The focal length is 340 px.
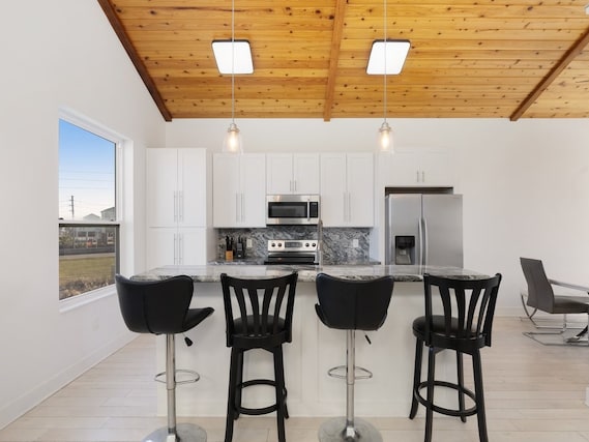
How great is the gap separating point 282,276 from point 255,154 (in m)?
2.91

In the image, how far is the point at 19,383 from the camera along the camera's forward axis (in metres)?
2.38

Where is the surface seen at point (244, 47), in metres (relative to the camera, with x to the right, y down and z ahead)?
(-0.54, -1.89, 3.67)

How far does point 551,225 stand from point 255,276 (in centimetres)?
493

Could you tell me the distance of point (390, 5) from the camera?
3464mm

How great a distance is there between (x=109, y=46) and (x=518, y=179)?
559 cm

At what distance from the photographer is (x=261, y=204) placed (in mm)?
4545

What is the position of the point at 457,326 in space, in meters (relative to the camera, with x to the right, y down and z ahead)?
(1.01, 0.66, 2.13)

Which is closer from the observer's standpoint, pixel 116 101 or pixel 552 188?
pixel 116 101

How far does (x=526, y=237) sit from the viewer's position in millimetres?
5014

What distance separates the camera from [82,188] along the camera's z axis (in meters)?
3.43

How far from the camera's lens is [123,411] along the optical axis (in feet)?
8.14

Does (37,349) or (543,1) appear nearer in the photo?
(37,349)

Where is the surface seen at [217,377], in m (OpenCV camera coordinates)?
(-0.55, 1.12, 2.42)

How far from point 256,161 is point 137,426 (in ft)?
10.5

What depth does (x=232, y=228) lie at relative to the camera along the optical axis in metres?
4.84

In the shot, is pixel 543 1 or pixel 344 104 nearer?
pixel 543 1

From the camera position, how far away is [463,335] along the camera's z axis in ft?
6.55

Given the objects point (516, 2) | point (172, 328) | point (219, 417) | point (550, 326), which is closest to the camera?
point (172, 328)

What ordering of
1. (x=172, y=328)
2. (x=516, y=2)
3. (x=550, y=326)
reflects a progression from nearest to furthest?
(x=172, y=328) < (x=516, y=2) < (x=550, y=326)

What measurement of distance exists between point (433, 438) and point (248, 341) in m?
1.39

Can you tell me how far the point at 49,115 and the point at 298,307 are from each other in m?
2.52

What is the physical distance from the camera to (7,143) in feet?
7.61
